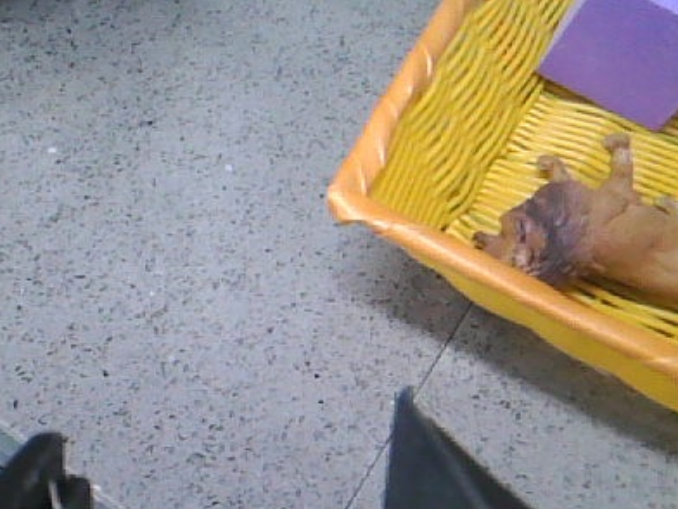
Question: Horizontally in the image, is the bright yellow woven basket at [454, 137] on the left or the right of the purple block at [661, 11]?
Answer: Left.

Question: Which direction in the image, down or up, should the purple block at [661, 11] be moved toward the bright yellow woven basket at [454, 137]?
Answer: Down.

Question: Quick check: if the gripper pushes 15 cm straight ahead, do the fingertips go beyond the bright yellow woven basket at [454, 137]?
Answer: No.

